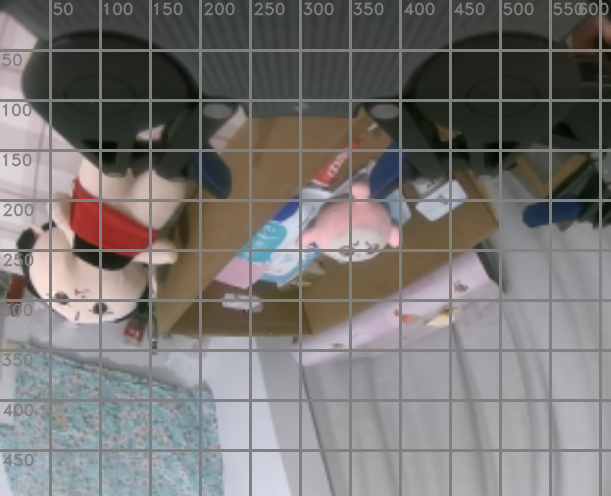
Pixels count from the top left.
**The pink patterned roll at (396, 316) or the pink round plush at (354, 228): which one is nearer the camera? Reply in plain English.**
I'd say the pink round plush.

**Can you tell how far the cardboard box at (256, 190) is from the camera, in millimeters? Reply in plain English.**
184 mm.

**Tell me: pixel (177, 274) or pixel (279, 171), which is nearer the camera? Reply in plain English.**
pixel (279, 171)

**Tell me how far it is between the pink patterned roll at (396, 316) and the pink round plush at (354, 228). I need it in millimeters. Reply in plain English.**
Around 614 mm.

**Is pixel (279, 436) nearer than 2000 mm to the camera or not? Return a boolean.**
True

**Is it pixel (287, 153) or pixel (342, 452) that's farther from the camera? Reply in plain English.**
Pixel (342, 452) sits farther back.

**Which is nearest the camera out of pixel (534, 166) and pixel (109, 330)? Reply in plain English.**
The closer one is pixel (534, 166).

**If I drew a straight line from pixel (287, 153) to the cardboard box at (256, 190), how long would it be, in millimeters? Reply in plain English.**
approx 34 mm

